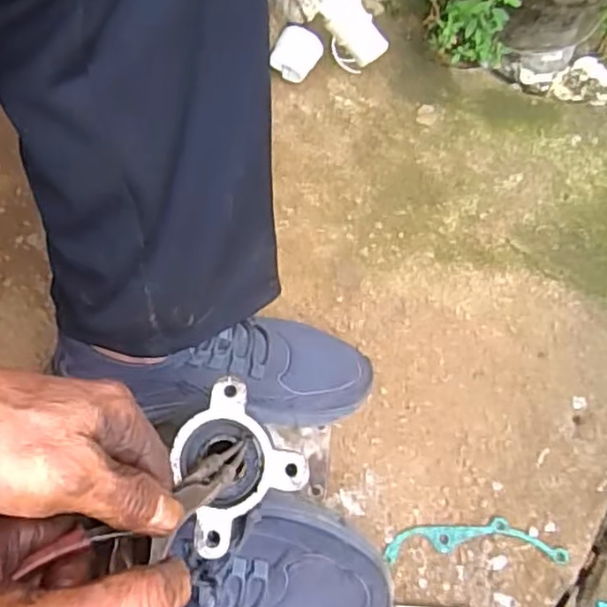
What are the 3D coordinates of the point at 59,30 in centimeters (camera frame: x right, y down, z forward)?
(-10.1, -11.3, 25.6)

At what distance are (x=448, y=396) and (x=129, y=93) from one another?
0.432 m

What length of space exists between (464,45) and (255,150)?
38.1 cm

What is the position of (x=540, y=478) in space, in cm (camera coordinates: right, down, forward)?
(20.7, 15.1, 62.2)

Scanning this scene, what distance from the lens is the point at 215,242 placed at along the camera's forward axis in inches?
16.44

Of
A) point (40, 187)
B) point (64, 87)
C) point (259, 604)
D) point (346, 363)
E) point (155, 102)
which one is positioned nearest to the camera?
point (64, 87)

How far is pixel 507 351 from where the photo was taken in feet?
2.096

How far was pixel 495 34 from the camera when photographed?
0.654 metres

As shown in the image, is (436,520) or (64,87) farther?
(436,520)

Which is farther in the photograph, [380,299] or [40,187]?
[380,299]

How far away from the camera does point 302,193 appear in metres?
0.650

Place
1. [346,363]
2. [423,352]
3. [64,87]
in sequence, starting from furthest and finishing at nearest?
[423,352], [346,363], [64,87]

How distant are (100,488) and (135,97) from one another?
0.178m

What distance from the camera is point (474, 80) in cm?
68.2

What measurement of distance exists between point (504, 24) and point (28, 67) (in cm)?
51.8

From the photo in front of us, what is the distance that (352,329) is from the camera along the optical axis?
63.3cm

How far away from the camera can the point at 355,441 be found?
61.6 cm

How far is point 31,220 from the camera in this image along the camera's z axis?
0.627 m

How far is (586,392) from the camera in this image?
0.635 meters

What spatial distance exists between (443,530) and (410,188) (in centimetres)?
31.2

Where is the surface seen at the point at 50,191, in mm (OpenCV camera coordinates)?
(-141, -63, 354)

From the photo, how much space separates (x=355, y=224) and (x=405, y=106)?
0.139 m

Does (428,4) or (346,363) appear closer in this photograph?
(346,363)
